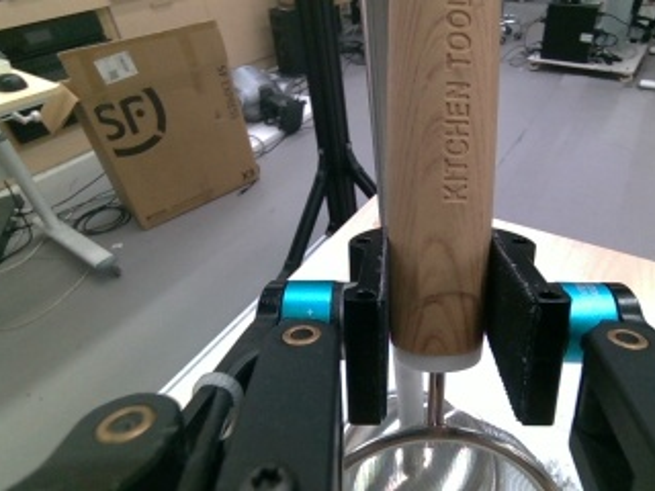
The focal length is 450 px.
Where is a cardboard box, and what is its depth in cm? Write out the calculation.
Location: (158, 109)
Edge pixels: (137, 37), (187, 210)
Span in pixels = √((187 - 137)² + (210 - 37)²) = 180 px
Actual span ≈ 62.9 cm
Depth = focal length × actual span / span in pixels = 450 × 62.9 / 180 = 157.2 cm
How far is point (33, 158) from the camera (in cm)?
196.8
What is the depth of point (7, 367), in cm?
119.6
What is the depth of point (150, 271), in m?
1.487
